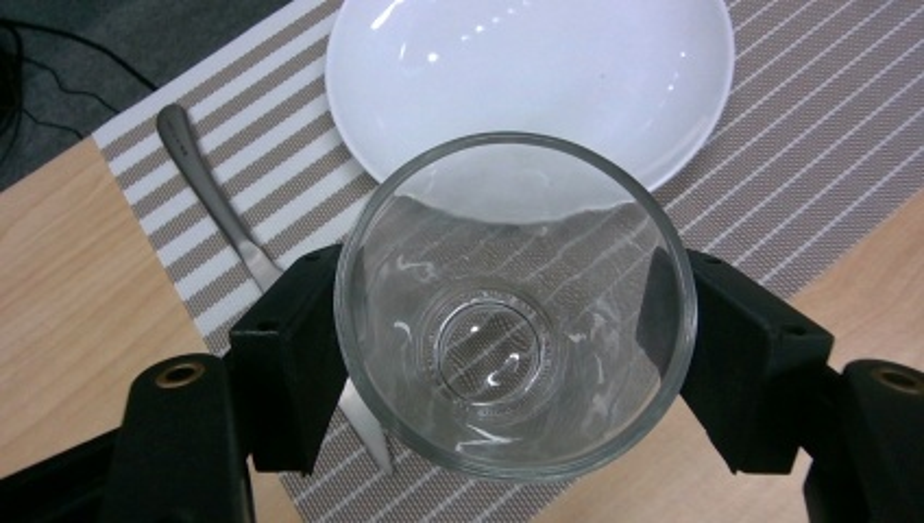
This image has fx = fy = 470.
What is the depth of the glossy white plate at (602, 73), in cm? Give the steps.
Real span ≈ 19.1 cm
Edges: (327, 94), (726, 94)
Span in pixels = 726 − 327 = 399 px
Depth = focal length × real span ÷ span in pixels = 470 × 19.1 ÷ 399 = 22.5 cm
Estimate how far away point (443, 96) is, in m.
0.242
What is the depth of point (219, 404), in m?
0.064
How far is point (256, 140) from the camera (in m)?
0.255
